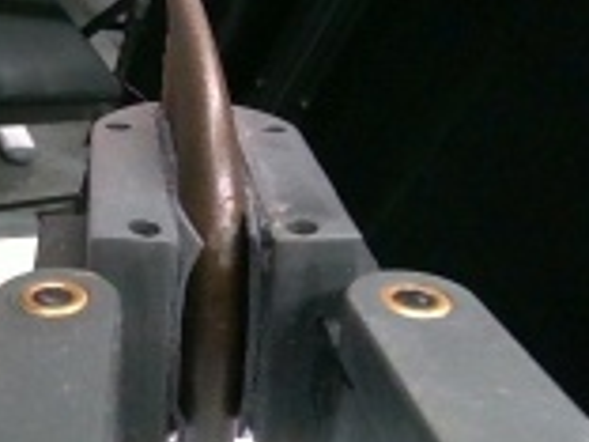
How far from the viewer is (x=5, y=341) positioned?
0.220 ft

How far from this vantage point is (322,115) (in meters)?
1.505

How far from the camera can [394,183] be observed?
1.417 metres

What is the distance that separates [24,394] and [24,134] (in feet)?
5.153

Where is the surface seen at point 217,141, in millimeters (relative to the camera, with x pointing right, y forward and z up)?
(-9, 97, 9)

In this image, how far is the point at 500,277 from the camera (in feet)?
4.277

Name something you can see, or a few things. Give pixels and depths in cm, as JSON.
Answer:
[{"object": "utensil", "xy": [201, 130], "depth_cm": 9.8}]

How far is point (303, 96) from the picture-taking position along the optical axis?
58.20 inches

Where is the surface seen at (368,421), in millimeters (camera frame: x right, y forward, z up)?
(6, 77, -18)

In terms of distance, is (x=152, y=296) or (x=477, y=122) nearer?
(x=152, y=296)

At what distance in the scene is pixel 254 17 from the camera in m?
1.395

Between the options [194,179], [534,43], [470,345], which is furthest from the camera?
[534,43]

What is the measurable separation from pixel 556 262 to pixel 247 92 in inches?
23.38

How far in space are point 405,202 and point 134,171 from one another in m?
1.322

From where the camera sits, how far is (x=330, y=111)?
149.6 centimetres

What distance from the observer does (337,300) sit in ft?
0.291

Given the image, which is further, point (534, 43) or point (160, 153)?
point (534, 43)
